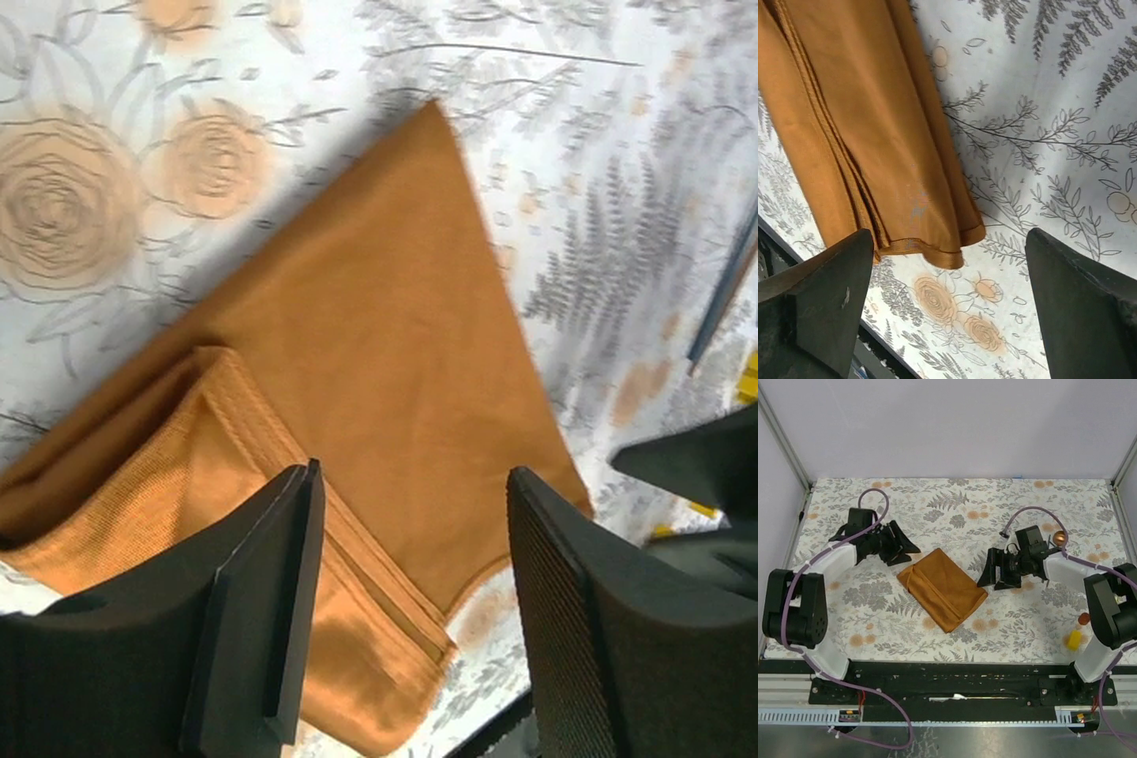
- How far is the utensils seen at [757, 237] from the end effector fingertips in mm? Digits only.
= 449
